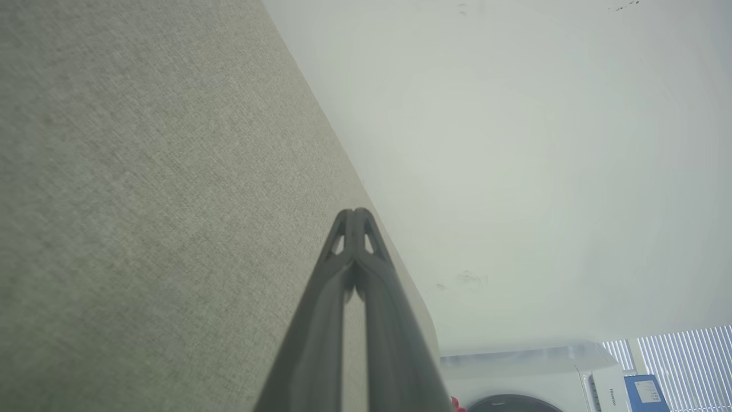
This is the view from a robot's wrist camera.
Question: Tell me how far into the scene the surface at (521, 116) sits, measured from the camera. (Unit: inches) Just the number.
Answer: 22.8

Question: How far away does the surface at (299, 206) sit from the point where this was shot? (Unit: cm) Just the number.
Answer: 26.8

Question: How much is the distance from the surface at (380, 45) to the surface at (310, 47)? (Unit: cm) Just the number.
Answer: 13.5

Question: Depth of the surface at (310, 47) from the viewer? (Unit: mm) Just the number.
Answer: 541

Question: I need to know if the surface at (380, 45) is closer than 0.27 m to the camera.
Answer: nope

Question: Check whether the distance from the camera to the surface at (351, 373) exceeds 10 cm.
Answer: yep

